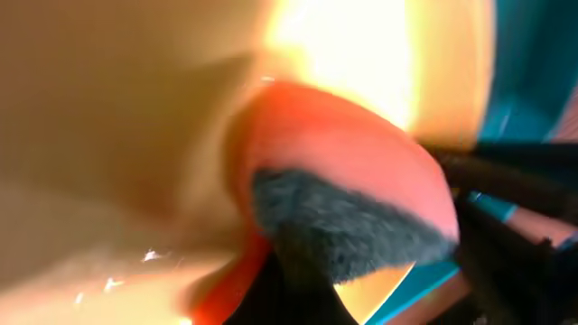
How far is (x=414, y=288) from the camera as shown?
168 millimetres

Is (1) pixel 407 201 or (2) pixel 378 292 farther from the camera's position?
(2) pixel 378 292

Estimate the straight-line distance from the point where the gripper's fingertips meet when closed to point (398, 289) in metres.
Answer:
0.104

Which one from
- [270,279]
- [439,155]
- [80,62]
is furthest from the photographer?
[439,155]

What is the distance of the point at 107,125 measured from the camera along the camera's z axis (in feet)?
0.186

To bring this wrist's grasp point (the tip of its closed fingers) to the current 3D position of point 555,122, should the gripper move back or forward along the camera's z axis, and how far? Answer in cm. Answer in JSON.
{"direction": "forward", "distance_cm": 2.7}

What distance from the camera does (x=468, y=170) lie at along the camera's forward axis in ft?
0.310

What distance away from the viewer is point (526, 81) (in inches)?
4.66

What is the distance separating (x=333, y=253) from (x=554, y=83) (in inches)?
4.56

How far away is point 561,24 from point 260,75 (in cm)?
11.2

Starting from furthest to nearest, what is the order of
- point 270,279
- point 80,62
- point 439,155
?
point 439,155, point 270,279, point 80,62

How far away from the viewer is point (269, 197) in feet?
0.239

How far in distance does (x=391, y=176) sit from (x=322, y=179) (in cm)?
2.0

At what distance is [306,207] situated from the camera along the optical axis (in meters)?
0.072

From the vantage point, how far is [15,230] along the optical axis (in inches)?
2.49

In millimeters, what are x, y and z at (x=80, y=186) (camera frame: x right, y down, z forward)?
(-43, 5, 60)

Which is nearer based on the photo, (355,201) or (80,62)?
(80,62)

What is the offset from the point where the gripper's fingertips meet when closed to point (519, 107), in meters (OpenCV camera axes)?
(0.100, -0.058, 0.031)

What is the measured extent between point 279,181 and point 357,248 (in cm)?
2.6

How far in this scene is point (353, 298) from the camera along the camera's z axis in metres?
0.124

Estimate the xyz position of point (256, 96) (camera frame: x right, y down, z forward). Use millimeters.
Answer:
(-8, -16, 71)

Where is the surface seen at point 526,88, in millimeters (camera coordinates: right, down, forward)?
(98, -31, 120)

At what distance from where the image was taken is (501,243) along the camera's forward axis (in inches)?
3.90

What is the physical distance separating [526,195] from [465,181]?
1.8cm

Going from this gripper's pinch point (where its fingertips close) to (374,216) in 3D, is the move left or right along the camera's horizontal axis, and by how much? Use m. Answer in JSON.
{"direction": "right", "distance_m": 0.022}

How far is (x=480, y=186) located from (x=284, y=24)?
0.077 metres

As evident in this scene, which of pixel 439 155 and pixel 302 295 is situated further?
pixel 439 155
